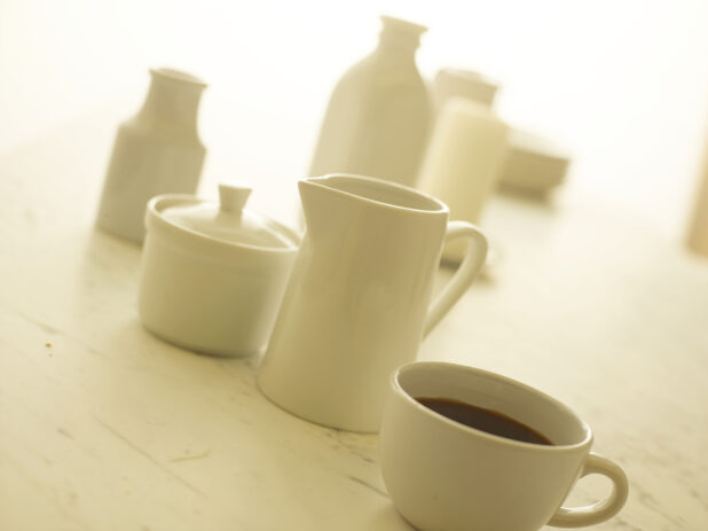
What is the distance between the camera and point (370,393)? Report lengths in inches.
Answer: approx. 27.6 in
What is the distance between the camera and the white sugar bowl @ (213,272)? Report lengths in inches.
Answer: approx. 28.7 in
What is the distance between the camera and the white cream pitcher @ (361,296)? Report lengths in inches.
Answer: approx. 27.0 in
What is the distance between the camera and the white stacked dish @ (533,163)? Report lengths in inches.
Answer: approx. 61.4 in
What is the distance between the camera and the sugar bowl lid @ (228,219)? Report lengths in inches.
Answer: approx. 29.6 in
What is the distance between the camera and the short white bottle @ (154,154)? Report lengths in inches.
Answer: approx. 34.5 in
